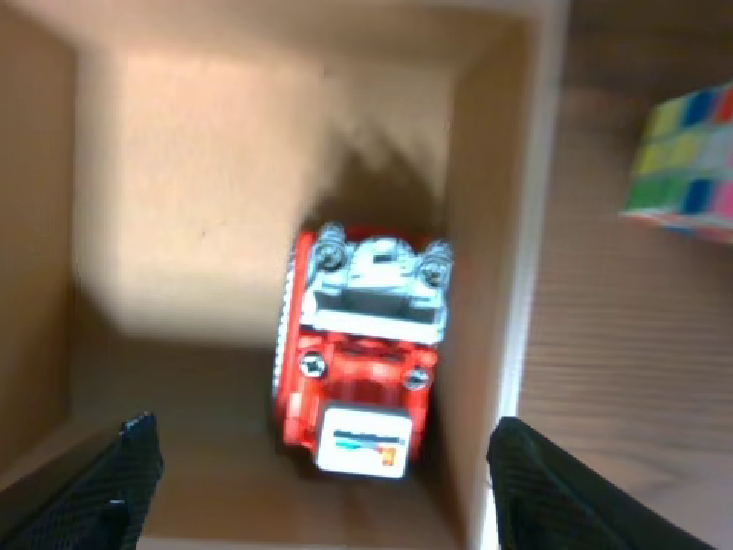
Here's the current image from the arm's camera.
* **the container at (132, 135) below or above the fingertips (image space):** above
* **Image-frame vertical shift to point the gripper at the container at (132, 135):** up
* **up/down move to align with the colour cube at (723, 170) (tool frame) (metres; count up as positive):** 0.028
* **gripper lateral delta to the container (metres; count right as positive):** -0.091
